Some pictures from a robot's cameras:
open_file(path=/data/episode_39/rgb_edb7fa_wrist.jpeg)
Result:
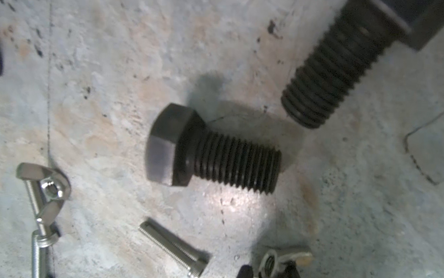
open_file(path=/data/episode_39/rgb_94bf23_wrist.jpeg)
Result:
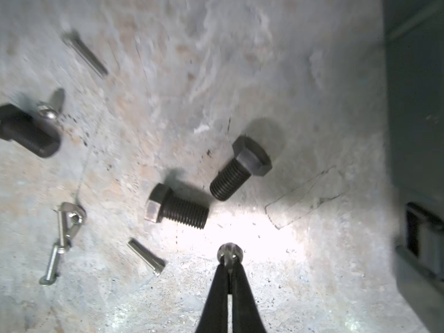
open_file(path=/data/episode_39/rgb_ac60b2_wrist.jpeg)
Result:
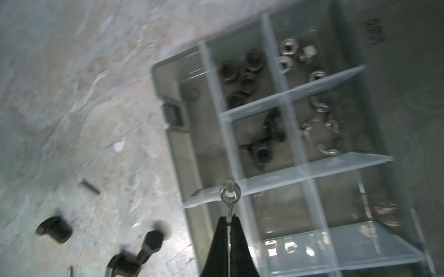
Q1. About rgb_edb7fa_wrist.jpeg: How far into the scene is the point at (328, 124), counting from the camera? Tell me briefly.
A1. The depth is 0.072 metres.

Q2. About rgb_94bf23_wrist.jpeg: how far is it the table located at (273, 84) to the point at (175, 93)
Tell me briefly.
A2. About 0.066 metres.

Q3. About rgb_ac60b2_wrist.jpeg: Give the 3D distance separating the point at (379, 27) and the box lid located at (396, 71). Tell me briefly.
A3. Estimated: 0.042 metres.

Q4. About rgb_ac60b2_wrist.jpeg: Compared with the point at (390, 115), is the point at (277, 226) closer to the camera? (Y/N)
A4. N

